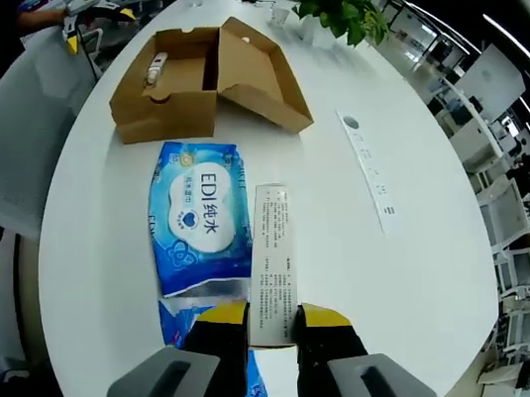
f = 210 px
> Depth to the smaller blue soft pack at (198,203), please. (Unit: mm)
About 223 mm
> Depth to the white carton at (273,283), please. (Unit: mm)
About 114 mm
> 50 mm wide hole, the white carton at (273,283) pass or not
Yes
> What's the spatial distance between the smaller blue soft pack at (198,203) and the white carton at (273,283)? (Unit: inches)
About 5.7 in
